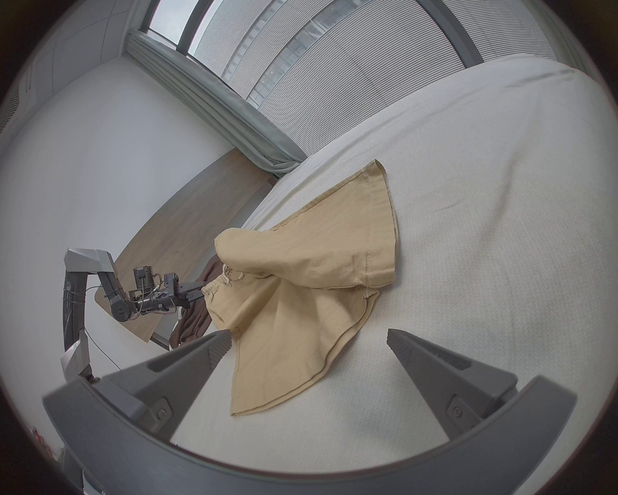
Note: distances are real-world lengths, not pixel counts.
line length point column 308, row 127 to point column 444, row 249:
1301 mm.
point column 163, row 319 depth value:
674 mm.
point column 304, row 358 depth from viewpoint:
130 mm.
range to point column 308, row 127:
1058 mm.
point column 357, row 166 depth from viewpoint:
332 mm.
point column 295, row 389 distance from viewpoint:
115 mm.
